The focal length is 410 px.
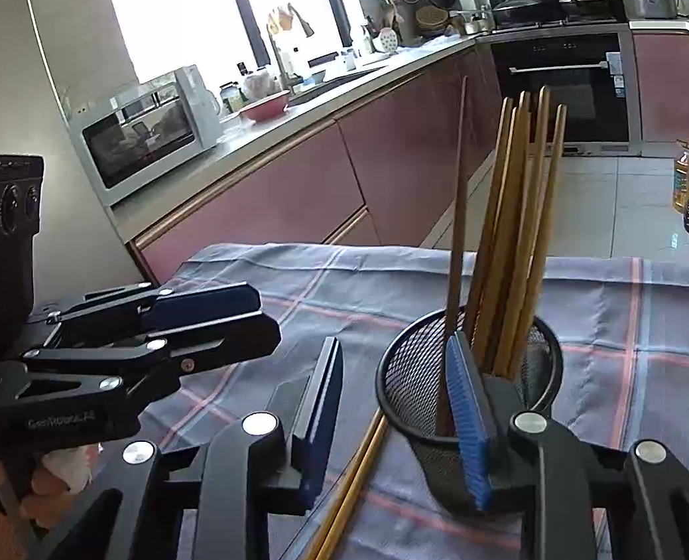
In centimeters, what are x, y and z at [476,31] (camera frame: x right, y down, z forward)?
(78.9, -154.1, 209.4)

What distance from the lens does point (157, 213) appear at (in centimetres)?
78.8

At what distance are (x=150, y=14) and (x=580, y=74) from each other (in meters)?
2.102

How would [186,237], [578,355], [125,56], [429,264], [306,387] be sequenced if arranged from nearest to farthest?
[306,387], [578,355], [429,264], [186,237], [125,56]

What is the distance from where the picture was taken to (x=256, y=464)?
70 mm

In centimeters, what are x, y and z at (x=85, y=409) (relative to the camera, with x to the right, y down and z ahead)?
(-8.0, 4.1, 10.3)

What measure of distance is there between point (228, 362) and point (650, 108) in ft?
7.720

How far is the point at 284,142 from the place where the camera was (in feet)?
3.418

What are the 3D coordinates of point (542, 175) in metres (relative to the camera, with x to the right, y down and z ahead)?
(0.094, -0.049, 0.174)

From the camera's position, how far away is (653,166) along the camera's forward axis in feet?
5.407

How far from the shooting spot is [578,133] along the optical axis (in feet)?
6.310

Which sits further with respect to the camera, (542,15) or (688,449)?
(542,15)

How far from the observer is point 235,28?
1.567 m

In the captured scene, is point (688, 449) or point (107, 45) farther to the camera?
point (107, 45)

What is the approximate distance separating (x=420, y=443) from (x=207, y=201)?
32.43 inches

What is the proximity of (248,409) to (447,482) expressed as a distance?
0.647ft

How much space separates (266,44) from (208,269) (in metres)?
1.583

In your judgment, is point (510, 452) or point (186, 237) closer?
point (510, 452)

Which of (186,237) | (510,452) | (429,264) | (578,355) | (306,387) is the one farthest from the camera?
(186,237)

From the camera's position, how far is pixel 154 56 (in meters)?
1.288

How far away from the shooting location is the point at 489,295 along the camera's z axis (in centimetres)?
19.1

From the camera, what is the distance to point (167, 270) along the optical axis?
80.7cm

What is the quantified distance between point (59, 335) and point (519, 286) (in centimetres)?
21.8
